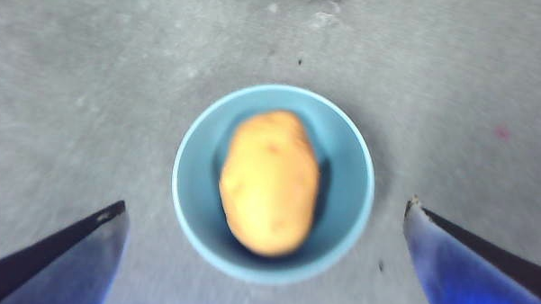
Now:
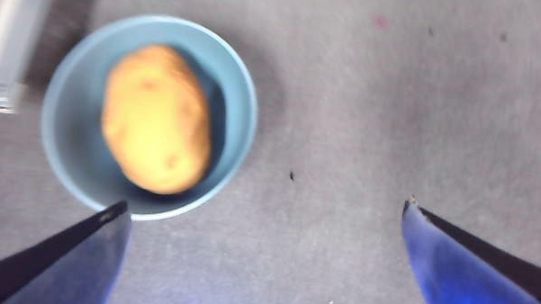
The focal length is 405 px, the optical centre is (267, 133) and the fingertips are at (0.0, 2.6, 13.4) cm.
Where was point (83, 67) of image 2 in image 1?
[213, 117]
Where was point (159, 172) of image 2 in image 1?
[262, 233]
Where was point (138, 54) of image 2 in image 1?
[268, 117]
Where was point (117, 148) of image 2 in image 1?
[230, 203]
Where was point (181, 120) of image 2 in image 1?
[294, 189]
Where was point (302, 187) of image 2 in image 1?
[389, 281]
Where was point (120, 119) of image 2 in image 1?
[239, 176]
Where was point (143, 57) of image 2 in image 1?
[273, 121]
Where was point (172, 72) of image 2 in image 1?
[296, 141]
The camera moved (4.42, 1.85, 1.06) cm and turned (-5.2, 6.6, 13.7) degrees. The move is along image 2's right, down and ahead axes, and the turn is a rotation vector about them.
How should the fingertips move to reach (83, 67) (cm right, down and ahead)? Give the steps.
Match in image 1: (213, 117)
Lens distortion: small
With the camera's turn undone = (213, 117) rotated by (5.2, -6.6, -13.7) degrees = (158, 99)
Parallax in x = 158 - 83 = 75 px
Pixels from centre = 158 - 267 = -109 px
Depth = (focal length * move right - pixels from centre * move ahead) / parallax = (405 * 4.42 - (-109) * 1.06) / 75 = (1790.1 - (-115.54)) / 75 = 1905.64 / 75 = 25.4 cm
Right of the camera = (x - centre x) * depth / focal length = (83 - 267) * 25.4 / 405 = -11.5 cm
Down from the camera = (y - centre y) * depth / focal length = (67 - 133) * 25.4 / 405 = -4.1 cm
Offset = (right, down, depth) - fingertips = (-11.5, -4.1, 25.4) - (0.0, 2.6, 13.4) = (-11.5, -6.7, 12.0) cm
Would closing now pinch that exact spot? no
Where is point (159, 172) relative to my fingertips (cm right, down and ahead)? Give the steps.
Match in image 1: (262, 233)
Lens distortion: small
With the camera's turn undone = (262, 233) rotated by (5.2, -6.6, -13.7) degrees = (235, 199)
Parallax in x = 235 - 159 = 76 px
Pixels from centre = 235 - 267 = -32 px
Depth = (focal length * move right - pixels from centre * move ahead) / parallax = (405 * 4.42 - (-32) * 1.06) / 76 = (1790.1 - (-33.92)) / 76 = 1824.02 / 76 = 24.0 cm
Right of the camera = (x - centre x) * depth / focal length = (159 - 267) * 24.0 / 405 = -6.4 cm
Down from the camera = (y - centre y) * depth / focal length = (172 - 133) * 24.0 / 405 = 2.3 cm
Offset = (right, down, depth) - fingertips = (-6.4, 2.3, 24.0) - (0.0, 2.6, 13.4) = (-6.4, -0.3, 10.6) cm
Would closing now pinch that exact spot? no
